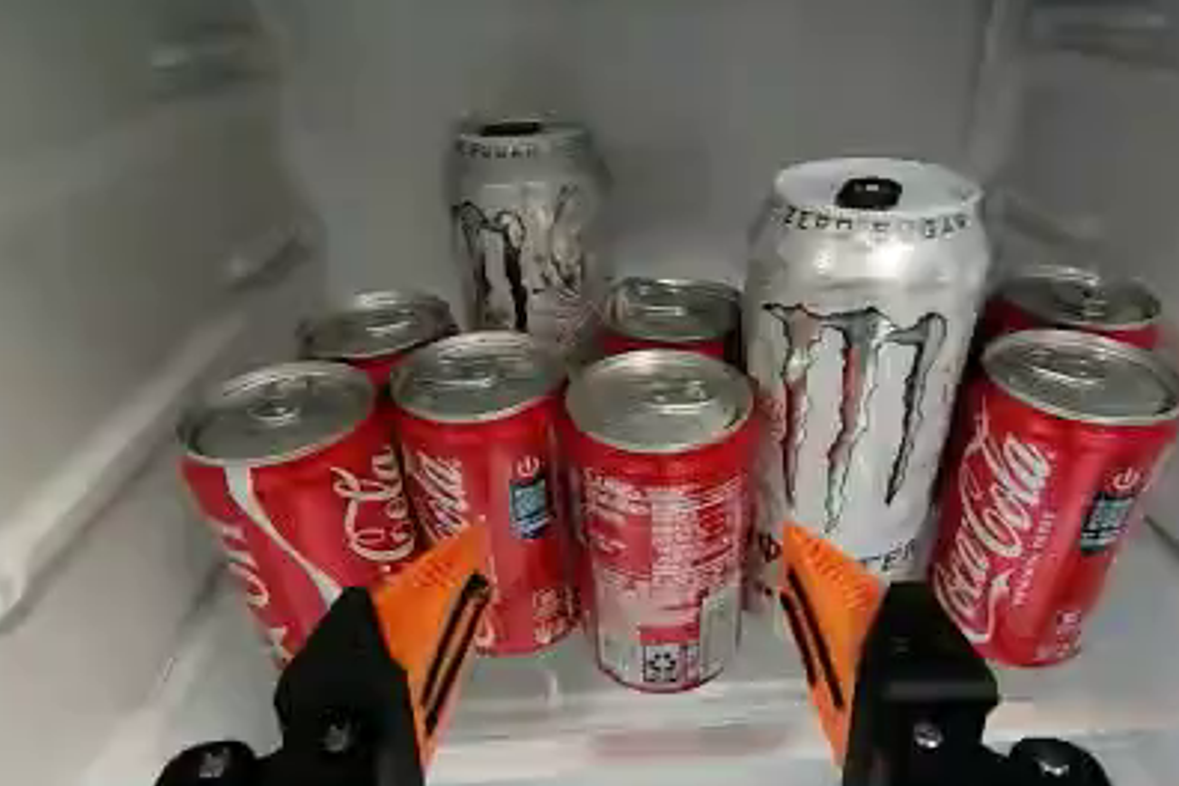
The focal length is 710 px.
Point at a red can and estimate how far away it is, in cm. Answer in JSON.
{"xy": [662, 525], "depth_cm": 19.2}
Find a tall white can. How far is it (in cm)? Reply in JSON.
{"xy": [864, 370], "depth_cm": 20.6}
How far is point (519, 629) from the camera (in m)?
0.230
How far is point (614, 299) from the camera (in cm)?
25.6
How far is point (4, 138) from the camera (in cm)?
19.2
